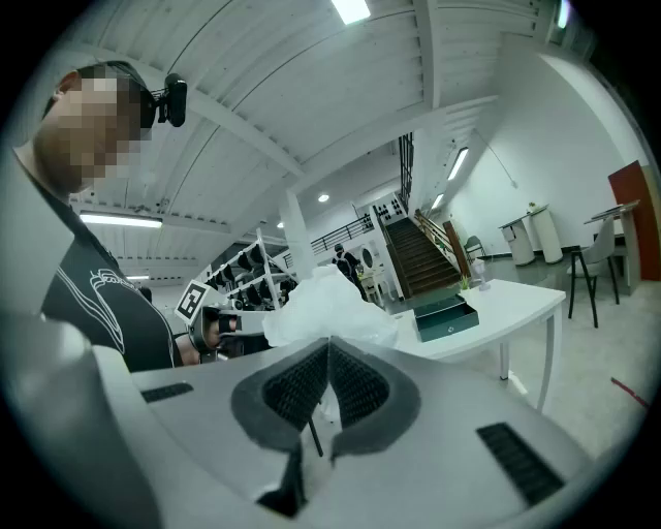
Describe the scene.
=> A wide fisheye view shows a large white room with a beamed ceiling and a staircase at the back. A person wearing a head-mounted device stands on the left, near a crumpled white plastic-like item. To the right, a dark open box sits on a white table, with a chair farther back.
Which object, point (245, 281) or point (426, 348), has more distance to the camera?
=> point (245, 281)
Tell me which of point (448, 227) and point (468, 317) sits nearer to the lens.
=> point (468, 317)
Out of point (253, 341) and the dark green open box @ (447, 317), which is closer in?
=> point (253, 341)
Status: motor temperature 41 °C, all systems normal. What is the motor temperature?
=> 41 °C
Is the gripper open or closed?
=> The gripper looks mostly closed, with its jaw tips together.
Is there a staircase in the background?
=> Yes, there is.
